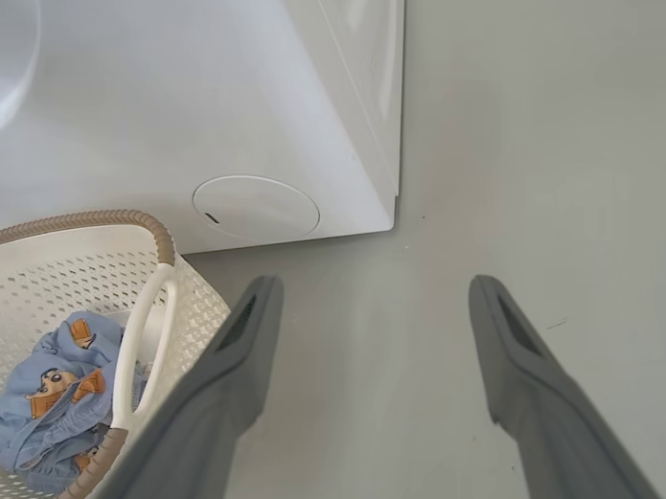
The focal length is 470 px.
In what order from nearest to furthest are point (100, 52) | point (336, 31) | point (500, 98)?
point (100, 52) → point (336, 31) → point (500, 98)

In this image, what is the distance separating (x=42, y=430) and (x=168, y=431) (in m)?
0.417

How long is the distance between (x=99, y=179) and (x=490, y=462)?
36.2cm

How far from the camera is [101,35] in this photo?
25.1 centimetres

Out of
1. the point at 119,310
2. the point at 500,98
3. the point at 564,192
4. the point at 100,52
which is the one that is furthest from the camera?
the point at 119,310

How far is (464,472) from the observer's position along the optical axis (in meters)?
0.334

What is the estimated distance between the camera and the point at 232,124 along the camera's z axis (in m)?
0.310

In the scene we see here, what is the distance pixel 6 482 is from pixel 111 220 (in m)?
0.265

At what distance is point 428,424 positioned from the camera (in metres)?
0.356

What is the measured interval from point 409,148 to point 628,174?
200mm

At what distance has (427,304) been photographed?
1.299ft

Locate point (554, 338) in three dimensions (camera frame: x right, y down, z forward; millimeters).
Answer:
(165, 66, 348)

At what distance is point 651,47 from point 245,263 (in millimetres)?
454

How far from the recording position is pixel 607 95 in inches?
16.36

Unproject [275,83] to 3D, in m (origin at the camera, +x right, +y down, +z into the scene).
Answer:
(-0.034, -0.098, 0.272)

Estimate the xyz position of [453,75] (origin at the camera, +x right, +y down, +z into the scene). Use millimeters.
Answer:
(133, -192, 495)

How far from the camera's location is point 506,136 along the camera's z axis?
0.438 meters

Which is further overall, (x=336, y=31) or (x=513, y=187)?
(x=513, y=187)

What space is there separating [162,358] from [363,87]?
0.238 m

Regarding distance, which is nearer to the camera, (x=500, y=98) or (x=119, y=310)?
(x=500, y=98)

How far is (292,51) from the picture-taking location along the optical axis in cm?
25.0

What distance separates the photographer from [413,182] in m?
0.454

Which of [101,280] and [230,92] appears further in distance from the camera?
[101,280]
